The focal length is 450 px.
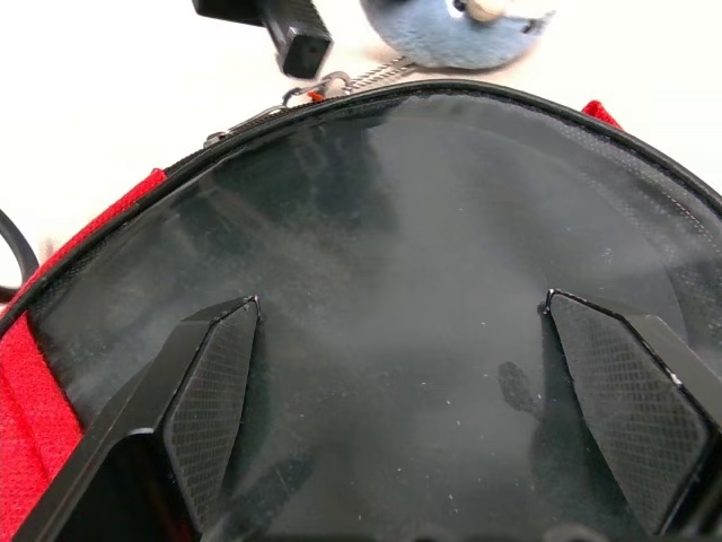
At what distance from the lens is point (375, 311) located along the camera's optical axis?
0.351 ft

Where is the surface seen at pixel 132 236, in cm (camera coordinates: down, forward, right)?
(-0.8, 11.7, -5.8)

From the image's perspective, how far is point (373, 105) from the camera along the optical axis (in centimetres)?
14.4

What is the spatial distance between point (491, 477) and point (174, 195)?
0.106 metres

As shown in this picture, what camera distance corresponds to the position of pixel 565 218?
122mm

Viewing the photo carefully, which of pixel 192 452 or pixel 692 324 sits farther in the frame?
pixel 692 324

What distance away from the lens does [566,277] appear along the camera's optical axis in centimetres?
11.2

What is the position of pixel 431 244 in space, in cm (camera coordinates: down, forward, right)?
(-0.6, 11.7, 2.0)

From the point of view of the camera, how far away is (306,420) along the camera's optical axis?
9.5 cm

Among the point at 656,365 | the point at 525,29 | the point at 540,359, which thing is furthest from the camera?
the point at 525,29

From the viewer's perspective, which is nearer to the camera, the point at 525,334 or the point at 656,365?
the point at 656,365

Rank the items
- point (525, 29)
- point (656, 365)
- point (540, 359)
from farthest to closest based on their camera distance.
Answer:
point (525, 29)
point (540, 359)
point (656, 365)

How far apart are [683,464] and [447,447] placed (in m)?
0.040

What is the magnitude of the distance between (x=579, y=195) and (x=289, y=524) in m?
0.111

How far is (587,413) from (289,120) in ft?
0.368

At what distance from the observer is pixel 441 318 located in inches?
4.14

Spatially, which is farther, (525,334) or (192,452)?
(525,334)

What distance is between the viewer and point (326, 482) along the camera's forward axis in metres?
0.088

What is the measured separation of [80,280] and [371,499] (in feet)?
0.277

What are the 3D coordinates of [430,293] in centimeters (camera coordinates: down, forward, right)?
(0.6, 10.9, 1.8)

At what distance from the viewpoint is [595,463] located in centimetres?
8.9

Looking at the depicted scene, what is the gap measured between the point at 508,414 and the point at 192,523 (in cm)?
6.3

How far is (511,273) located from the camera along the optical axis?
4.40 inches
